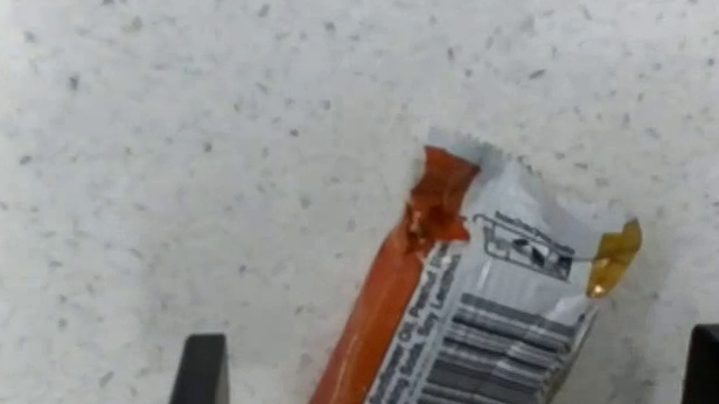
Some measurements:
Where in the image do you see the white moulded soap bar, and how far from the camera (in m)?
This photo doesn't show any white moulded soap bar.
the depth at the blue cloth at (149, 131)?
There isn't a blue cloth in this view.
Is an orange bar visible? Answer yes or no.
yes
